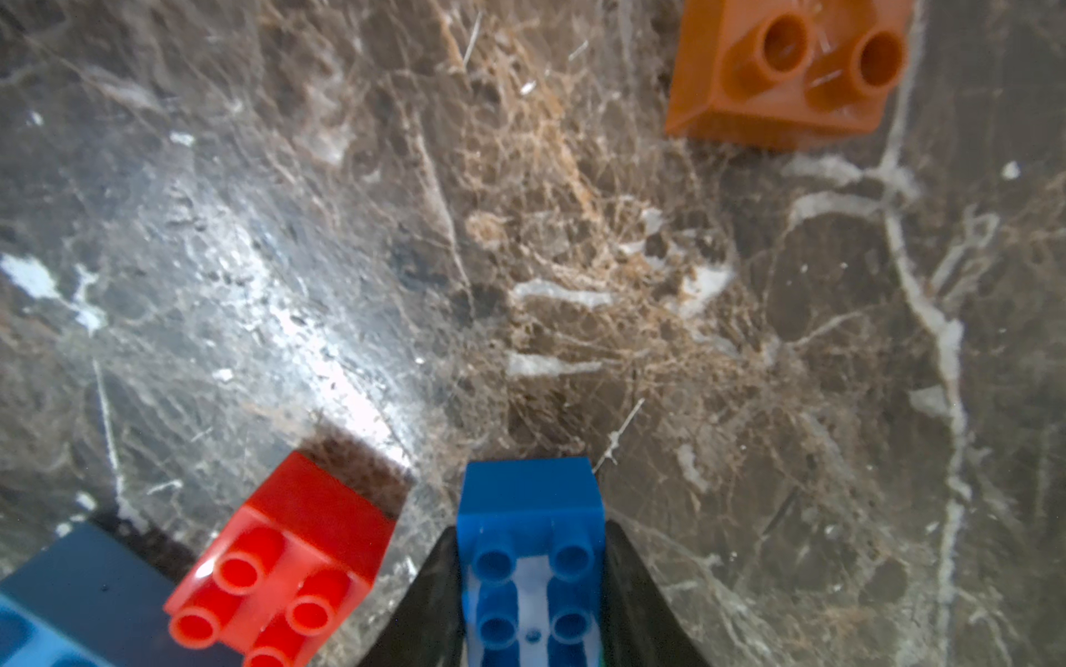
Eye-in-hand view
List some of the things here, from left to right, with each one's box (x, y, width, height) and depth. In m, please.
orange toy brick: [164, 452, 231, 215]; 0.078 m
orange toy brick: [666, 0, 246, 150]; 0.058 m

